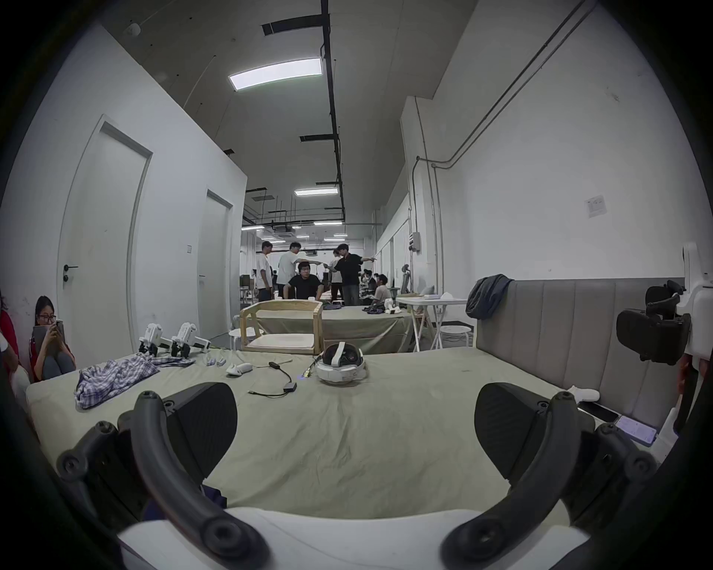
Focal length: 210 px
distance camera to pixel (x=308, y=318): 2.09 m
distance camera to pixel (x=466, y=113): 2.54 m
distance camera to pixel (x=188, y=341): 0.86 m
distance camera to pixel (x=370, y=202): 7.85 m
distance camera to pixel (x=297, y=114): 4.00 m
